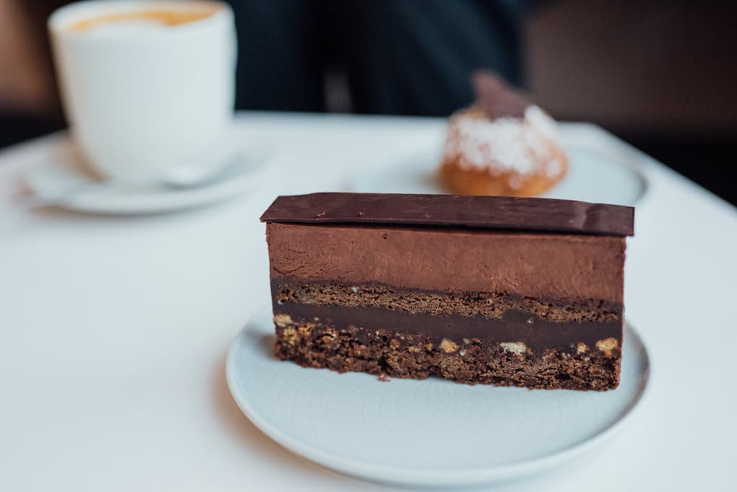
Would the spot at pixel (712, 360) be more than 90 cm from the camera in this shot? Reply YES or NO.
NO

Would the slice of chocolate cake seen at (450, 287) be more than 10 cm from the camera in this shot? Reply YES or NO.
YES

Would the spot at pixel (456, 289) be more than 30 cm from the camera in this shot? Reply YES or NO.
YES

